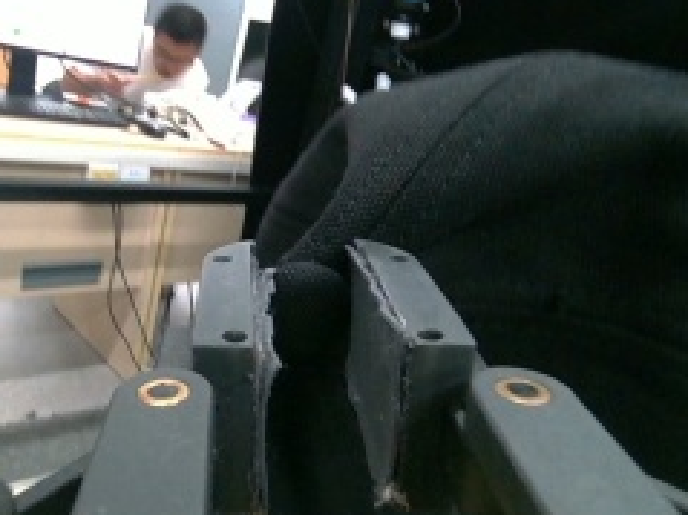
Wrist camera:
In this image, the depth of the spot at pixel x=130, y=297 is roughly 1.68m.
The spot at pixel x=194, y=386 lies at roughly 0.07m from the camera.
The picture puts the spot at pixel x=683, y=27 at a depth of 1.22m.
